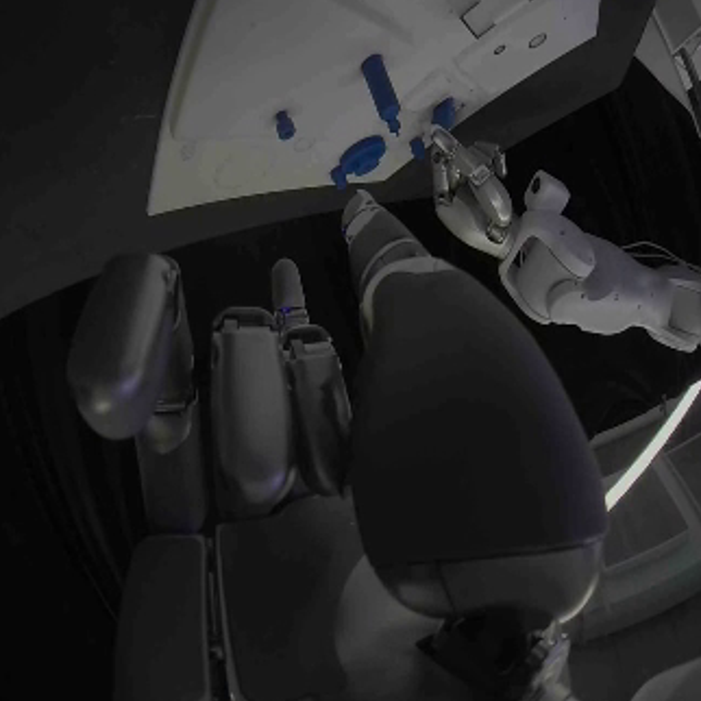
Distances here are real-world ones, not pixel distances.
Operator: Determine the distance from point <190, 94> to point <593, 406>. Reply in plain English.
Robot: The distance of point <190, 94> from point <593, 406> is about 59.9 inches.
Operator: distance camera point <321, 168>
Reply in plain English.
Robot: The distance between the camera and point <321, 168> comes out to 13.1 inches.
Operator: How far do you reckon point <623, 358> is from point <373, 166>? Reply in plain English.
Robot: A string stretched from point <623, 358> to point <373, 166> would measure 51.9 inches.
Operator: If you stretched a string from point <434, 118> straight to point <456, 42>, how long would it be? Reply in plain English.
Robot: The real-world distance between point <434, 118> and point <456, 42> is approximately 4.6 inches.
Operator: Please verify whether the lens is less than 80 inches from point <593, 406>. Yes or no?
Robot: yes
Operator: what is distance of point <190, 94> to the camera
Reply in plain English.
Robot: Seen from the camera, point <190, 94> lies at a depth of 4.8 inches.
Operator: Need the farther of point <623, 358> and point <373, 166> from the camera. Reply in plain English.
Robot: Checking point <623, 358> against point <373, 166>, the farther from the camera turns out to be point <623, 358>.
